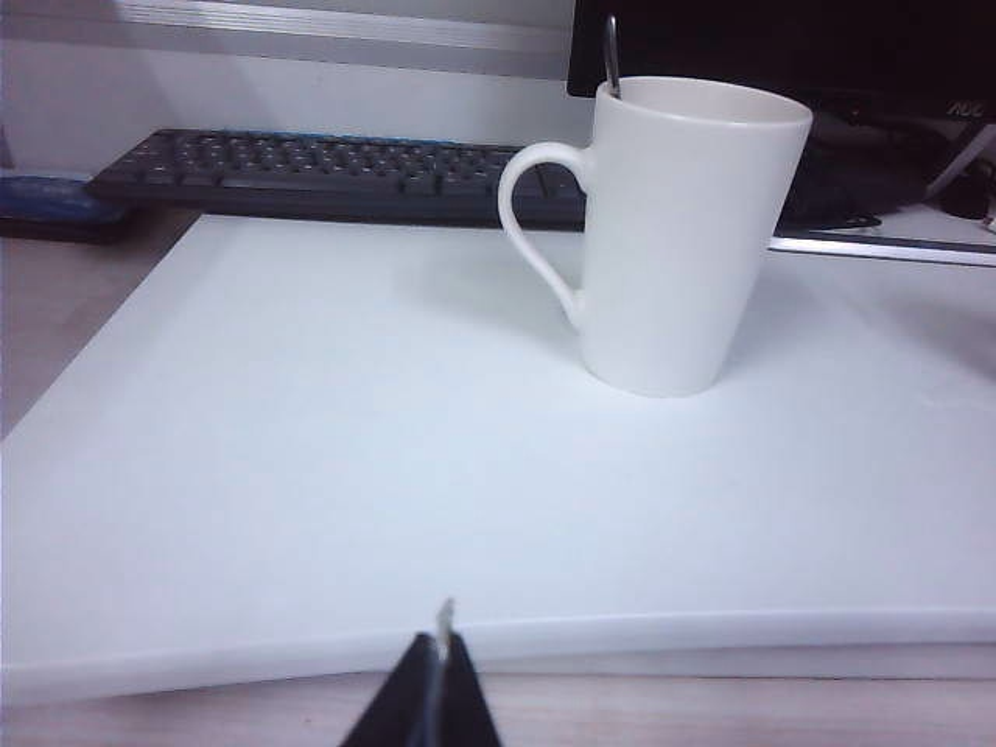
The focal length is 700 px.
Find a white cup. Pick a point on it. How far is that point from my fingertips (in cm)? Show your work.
Where the fingertips would meet: pixel (442, 658), depth ≈ 9.5 cm
White cup: pixel (685, 234), depth ≈ 27.6 cm
Ahead = object depth - fingertip depth = 27.6 - 9.5 = 18.1 cm
Right of the fingertips ≈ 7.7 cm
Down from the fingertips ≈ -9.3 cm
Distance = √(ahead² + right² + down²) = √(18.1² + 7.7² + (-9.3)²) = 21.8 cm
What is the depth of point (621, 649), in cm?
22.2
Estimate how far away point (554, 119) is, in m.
0.582
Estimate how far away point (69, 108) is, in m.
0.552
